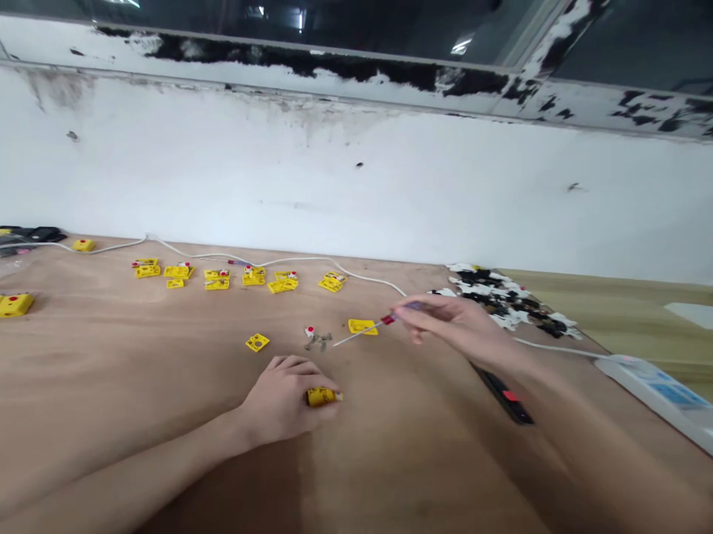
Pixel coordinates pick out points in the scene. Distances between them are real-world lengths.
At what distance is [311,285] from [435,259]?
0.41m

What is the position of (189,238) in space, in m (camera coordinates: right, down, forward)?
(-0.427, -0.104, 0.520)

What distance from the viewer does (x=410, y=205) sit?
635 millimetres

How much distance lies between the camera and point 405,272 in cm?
71.4

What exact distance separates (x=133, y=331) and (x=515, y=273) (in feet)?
3.32

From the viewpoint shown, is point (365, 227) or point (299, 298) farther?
point (365, 227)

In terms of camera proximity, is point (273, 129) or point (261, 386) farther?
point (273, 129)

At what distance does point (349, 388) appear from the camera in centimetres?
36.5

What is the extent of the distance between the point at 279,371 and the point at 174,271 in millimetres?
356

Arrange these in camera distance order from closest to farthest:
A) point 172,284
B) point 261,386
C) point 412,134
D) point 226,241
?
1. point 261,386
2. point 172,284
3. point 412,134
4. point 226,241

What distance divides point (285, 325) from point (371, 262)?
0.37 m

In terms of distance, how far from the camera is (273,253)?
0.60 meters

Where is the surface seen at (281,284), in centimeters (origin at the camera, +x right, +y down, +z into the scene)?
(-15.9, 5.1, 49.8)

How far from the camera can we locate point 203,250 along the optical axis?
0.52m

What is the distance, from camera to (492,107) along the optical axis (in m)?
0.54

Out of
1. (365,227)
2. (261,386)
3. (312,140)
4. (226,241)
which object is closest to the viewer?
(261,386)

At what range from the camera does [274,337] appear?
0.39 meters

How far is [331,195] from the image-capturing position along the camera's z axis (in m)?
0.55

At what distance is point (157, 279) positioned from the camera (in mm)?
402

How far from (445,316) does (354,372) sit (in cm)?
18.4

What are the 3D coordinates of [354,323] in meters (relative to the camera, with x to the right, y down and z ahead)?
(-0.005, 0.144, 0.476)

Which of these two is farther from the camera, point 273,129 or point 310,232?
point 310,232

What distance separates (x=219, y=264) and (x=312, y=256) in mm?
251
